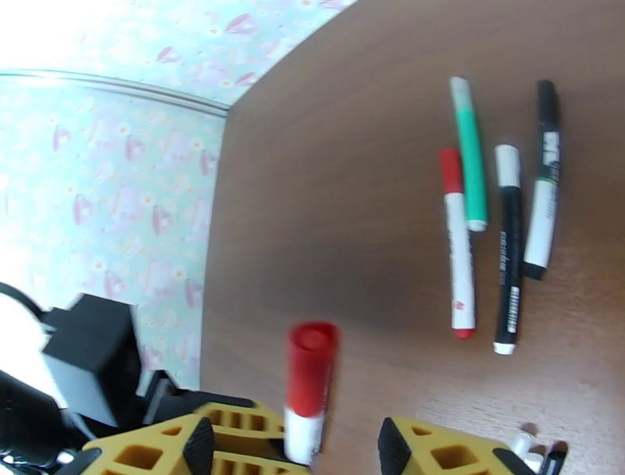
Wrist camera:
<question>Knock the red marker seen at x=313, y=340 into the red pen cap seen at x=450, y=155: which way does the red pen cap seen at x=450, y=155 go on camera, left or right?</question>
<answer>right</answer>
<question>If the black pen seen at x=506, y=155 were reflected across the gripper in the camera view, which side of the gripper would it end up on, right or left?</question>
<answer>left</answer>
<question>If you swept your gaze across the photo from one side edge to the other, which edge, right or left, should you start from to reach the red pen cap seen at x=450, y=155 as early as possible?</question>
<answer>right</answer>
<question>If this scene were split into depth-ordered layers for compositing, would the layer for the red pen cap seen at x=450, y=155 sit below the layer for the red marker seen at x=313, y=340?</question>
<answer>yes</answer>
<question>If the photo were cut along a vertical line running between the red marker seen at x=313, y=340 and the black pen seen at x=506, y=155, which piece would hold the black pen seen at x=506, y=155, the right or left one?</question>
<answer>right</answer>
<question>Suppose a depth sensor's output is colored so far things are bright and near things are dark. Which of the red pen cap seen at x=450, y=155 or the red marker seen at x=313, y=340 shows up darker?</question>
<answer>the red marker</answer>
